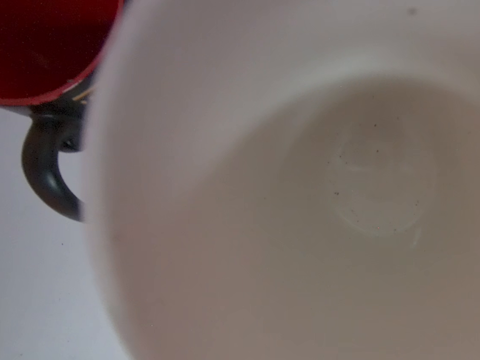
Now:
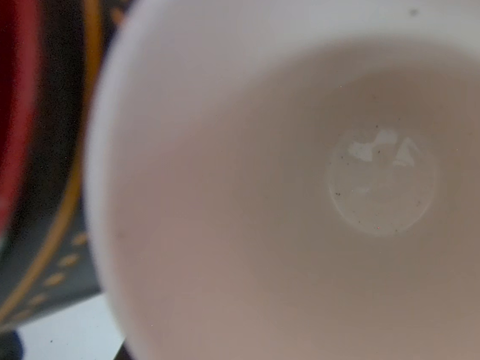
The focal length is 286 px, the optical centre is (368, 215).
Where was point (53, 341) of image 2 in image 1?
[64, 243]
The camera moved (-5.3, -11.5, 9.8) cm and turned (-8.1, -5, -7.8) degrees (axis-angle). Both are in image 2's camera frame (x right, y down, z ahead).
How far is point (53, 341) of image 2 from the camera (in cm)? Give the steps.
Same point in image 1: (64, 243)
Lens distortion: small, but non-square pixels can throw off triangulation
Estimated depth ≈ 16.5 cm
